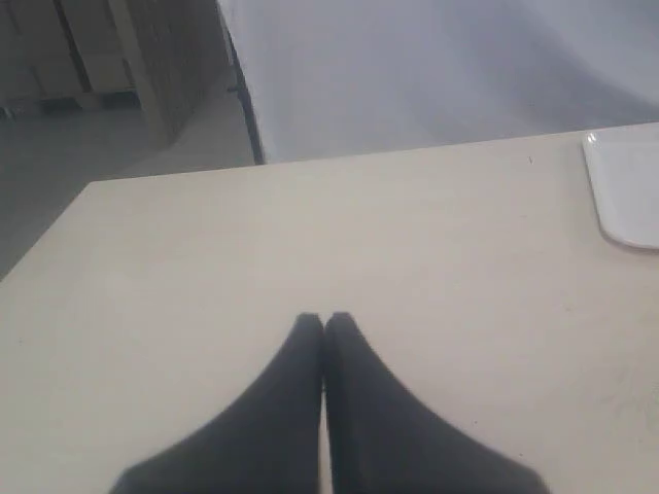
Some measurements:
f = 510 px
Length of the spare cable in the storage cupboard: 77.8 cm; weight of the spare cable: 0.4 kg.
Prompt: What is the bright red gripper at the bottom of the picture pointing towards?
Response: The gripper is dark, not bright red; it points over the tabletop.

Prompt: What's the straight distance from the tray at <628, 190> over to the spot at pixel <581, 72> (mm)? Answer in a sentence.
Response: Between the tray at <628, 190> and the spot at pixel <581, 72>, the distance is 430 mm.

Prompt: Estimate the camera's range to the spot at pixel <82, 306>. Report lengths in mm. Answer in a sentence.
Response: From where the picture was taken, the spot at pixel <82, 306> is about 464 mm away.

Prompt: So how far away from us is the tray at <628, 190> in this picture (mm)? Answer in a sentence.
Response: The z-distance from the camera to the tray at <628, 190> is 505 mm.

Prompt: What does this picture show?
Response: A dark two-fingered gripper reaches over a mostly empty pale tabletop, with a white flat object at the right edge and a whitish sheet behind the table.

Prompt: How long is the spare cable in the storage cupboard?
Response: 77.8 cm

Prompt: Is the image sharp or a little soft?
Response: A little soft

